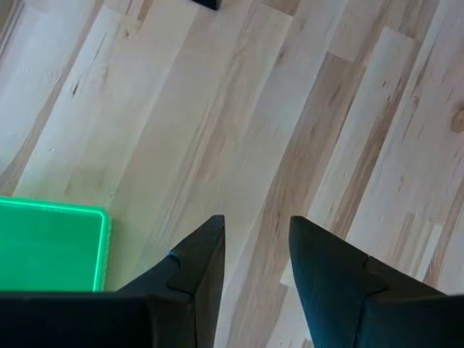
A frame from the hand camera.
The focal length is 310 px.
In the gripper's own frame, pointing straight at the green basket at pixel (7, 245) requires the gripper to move down.
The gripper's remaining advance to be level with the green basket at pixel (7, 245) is 155 millimeters.
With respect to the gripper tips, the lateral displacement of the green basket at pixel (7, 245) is 225 millimeters left.
